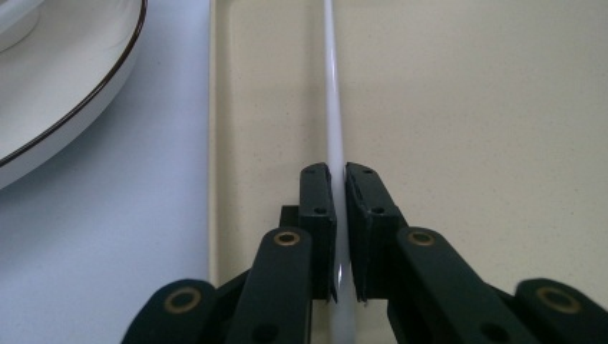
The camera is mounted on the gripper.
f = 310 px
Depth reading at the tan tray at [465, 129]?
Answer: 13.8 centimeters
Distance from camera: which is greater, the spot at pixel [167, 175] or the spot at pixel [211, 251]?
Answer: the spot at pixel [167, 175]
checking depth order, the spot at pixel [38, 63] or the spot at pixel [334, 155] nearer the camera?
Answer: the spot at pixel [334, 155]
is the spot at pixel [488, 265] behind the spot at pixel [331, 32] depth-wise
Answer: no
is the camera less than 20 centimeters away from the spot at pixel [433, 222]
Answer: yes
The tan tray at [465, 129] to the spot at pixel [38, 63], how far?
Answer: 19.1 centimeters
